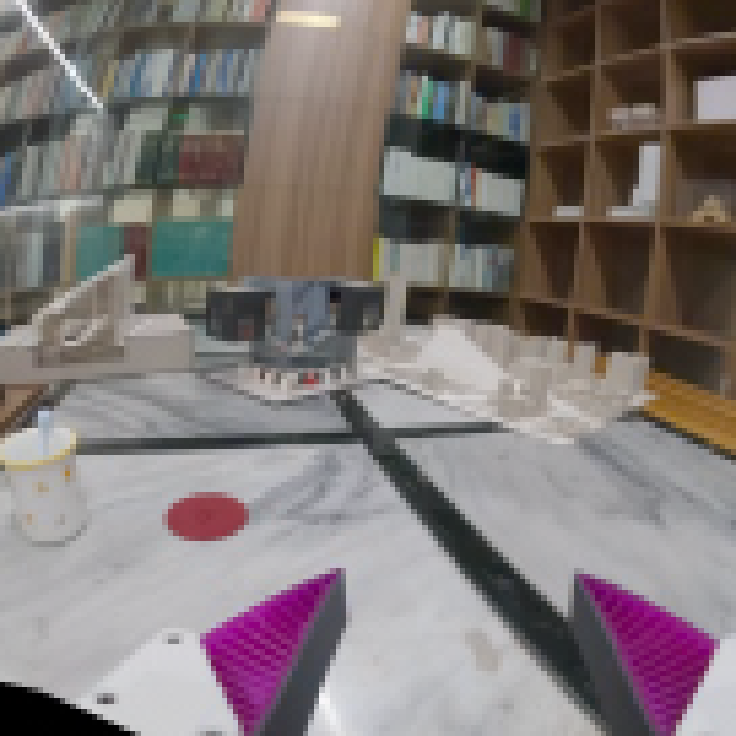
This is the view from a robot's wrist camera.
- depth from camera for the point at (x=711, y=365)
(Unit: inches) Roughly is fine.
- 85 in.
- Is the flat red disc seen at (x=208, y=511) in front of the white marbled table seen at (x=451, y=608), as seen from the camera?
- No.
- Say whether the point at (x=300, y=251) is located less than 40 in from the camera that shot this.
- No.
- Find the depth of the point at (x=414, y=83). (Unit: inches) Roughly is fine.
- 92 in.
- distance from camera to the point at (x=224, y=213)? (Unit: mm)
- 2322 mm.
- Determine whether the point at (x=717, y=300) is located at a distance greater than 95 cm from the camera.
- Yes.
